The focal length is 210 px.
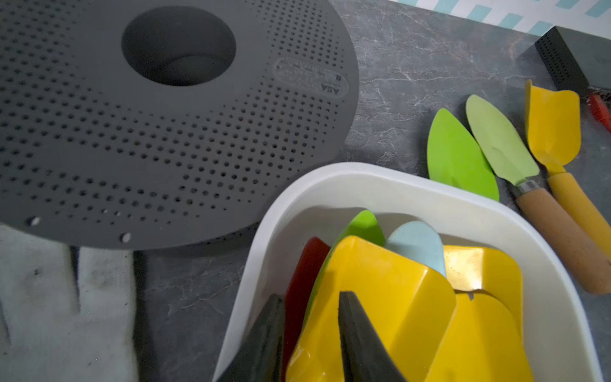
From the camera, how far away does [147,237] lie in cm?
7.9

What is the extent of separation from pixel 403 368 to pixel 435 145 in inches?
6.59

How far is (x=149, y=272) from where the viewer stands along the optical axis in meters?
0.130

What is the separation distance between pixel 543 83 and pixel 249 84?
399 millimetres

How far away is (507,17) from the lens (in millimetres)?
343

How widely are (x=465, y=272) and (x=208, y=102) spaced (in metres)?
0.165

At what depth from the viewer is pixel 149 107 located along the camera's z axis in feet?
0.315

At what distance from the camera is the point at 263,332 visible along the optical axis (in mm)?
70

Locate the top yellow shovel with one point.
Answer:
[380, 281]

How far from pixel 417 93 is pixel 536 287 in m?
0.185

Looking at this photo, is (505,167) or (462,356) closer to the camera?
(462,356)

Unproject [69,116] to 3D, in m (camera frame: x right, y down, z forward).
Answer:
(-0.098, -0.026, 0.087)

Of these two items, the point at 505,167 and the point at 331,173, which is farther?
the point at 505,167

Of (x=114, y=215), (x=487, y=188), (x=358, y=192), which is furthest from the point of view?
(x=487, y=188)

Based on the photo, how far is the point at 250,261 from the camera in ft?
0.271

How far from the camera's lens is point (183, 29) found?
0.130 meters

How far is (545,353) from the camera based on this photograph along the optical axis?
0.112 m

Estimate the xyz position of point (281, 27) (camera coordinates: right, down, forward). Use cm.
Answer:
(-1.7, -8.9, 12.9)
